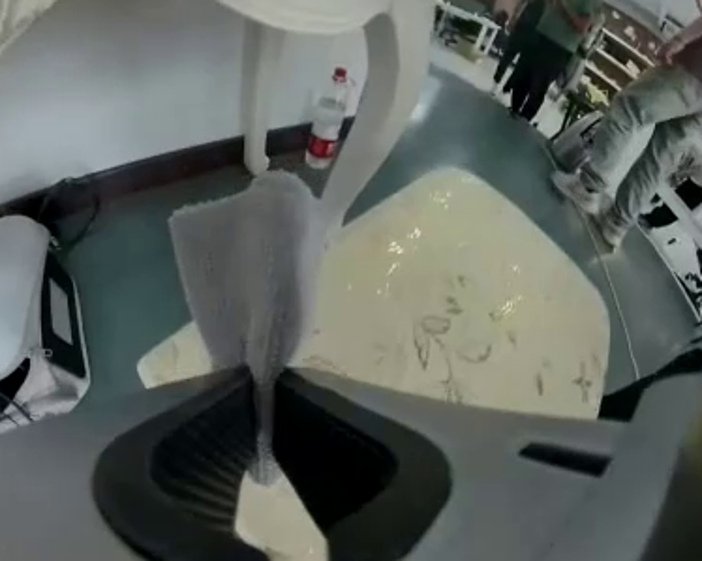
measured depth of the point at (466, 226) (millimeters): 257
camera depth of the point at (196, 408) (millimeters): 73
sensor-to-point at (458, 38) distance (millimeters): 3581
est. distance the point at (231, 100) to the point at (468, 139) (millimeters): 1202
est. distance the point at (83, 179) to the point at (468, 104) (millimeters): 2086
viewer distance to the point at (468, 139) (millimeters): 1333
